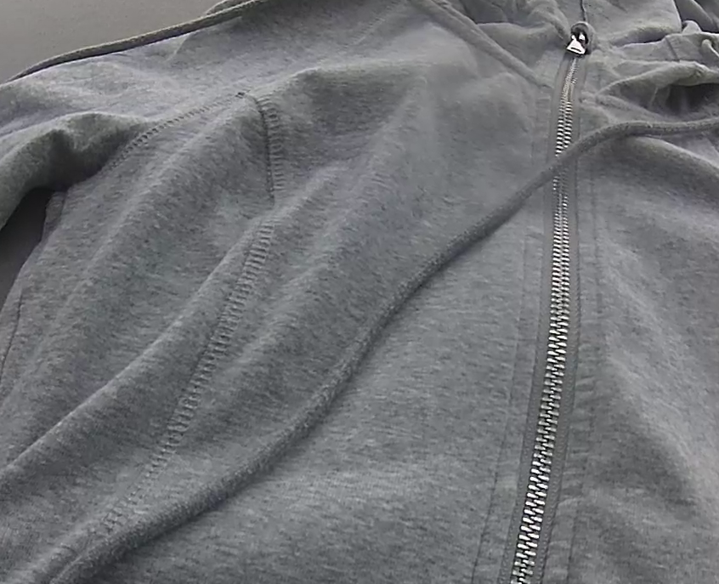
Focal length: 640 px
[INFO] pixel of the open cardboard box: no open cardboard box in this image
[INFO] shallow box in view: no
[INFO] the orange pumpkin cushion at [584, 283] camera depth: not found
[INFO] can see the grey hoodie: yes
